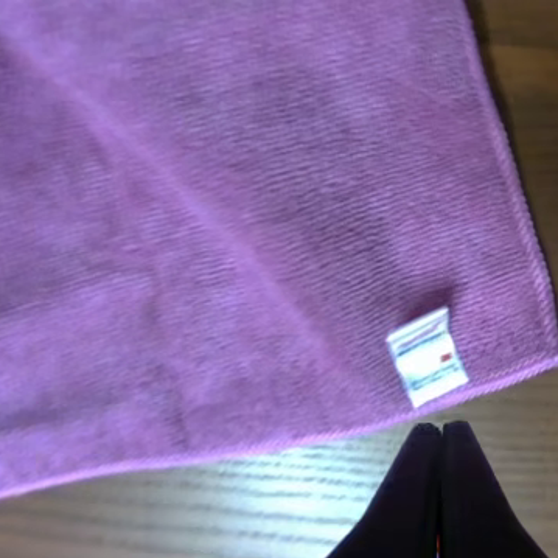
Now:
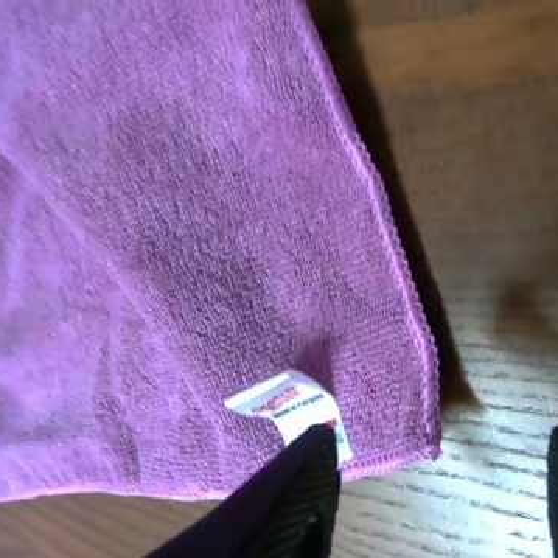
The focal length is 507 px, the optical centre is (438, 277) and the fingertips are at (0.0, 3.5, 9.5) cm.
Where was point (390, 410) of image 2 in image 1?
[506, 338]
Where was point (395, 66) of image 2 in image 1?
[519, 77]
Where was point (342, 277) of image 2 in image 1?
[468, 234]
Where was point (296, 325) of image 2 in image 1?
[416, 276]
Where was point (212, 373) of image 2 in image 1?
[352, 317]
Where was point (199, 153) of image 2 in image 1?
[343, 120]
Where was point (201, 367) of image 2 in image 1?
[342, 312]
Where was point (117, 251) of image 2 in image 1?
[265, 202]
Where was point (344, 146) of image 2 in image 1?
[490, 132]
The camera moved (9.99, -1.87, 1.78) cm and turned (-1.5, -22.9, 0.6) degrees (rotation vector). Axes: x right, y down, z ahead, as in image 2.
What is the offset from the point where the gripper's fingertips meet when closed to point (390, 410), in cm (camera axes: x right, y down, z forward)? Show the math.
In image 1: (506, 338)
Lens distortion: small
With the camera's turn undone = (506, 338) rotated by (1.5, 22.9, -0.6) degrees = (737, 331)
Shift in x = 737 − 390 = 347 px
Pixels from centre = 737 − 438 = 299 px
Depth = (focal length × move right − pixels from centre × move ahead) / shift = (507 × 9.99 − 299 × 1.78) / 347 = (5064.93 − 532.22) / 347 = 4532.71 / 347 = 13.1 cm
Right of the camera = (x − centre x) × depth / focal length = (390 − 438) × 13.1 / 507 = -1.2 cm
Down from the camera = (y − centre y) × depth / focal length = (410 − 277) × 13.1 / 507 = 3.4 cm
Offset = (right, down, depth) − fingertips = (-1.2, 3.4, 13.1) − (0.0, 3.5, 9.5) = (-1.2, -0.1, 3.6) cm
Between the fingers? no
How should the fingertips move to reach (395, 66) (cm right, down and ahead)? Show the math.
In image 1: (519, 77)
Lens distortion: small
With the camera's turn undone = (519, 77) rotated by (1.5, 22.9, -0.6) degrees = (754, 25)
Shift in x = 754 − 395 = 359 px
Pixels from centre = 754 − 438 = 316 px
Depth = (focal length × move right − pixels from centre × move ahead) / shift = (507 × 9.99 − 316 × 1.78) / 359 = (5064.93 − 562.48) / 359 = 4502.45 / 359 = 12.5 cm
Right of the camera = (x − centre x) × depth / focal length = (395 − 438) × 12.5 / 507 = -1.1 cm
Down from the camera = (y − centre y) × depth / focal length = (66 − 277) × 12.5 / 507 = -5.2 cm
Offset = (right, down, depth) − fingertips = (-1.1, -5.2, 12.5) − (0.0, 3.5, 9.5) = (-1.1, -8.7, 3.0) cm
Between the fingers? no
